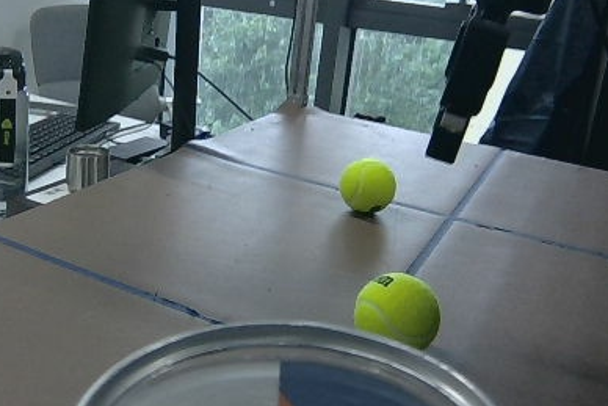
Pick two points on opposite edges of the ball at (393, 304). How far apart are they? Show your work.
Real span ~ 6.5 cm
Edges: (358, 293), (439, 319)
Span in the image = sqrt((439 - 358)**2 + (319 - 293)**2) = 85 px
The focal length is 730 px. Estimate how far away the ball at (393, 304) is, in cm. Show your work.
Distance from the camera = focal length * real span / span in the image = 730 * 6.5 / 85 = 55.8 cm
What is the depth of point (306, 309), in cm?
65.7
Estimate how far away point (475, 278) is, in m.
0.750
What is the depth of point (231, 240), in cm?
78.7
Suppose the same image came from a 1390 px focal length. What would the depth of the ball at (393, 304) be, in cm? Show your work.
Distance from the camera = focal length * real span / span in the image = 1390 * 6.5 / 85 = 106.3 cm
